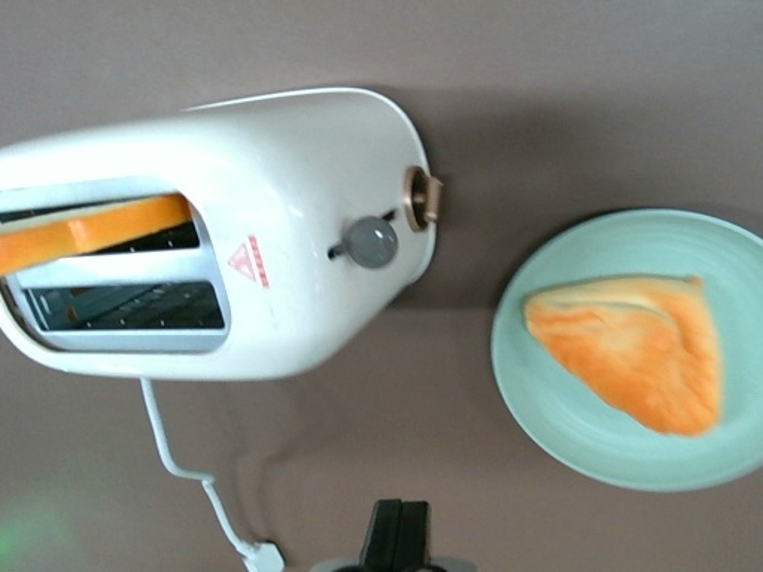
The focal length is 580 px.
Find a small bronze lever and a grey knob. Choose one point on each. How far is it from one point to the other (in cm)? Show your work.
Small bronze lever: at (426, 198), depth ≈ 33.8 cm
Grey knob: at (371, 243), depth ≈ 25.1 cm
Difference in the image plane ≈ 4.4 cm
Depth difference = 33.8 - 25.1 = 8.7 cm
Distance = sqrt(difference in the image plane^2 + depth difference^2) = sqrt(4.4^2 + 8.7^2) = 9.7 cm
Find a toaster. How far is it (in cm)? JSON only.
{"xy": [206, 233], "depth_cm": 25.6}
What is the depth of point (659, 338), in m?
0.33
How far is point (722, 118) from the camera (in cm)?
31.5
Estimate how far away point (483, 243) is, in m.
0.39
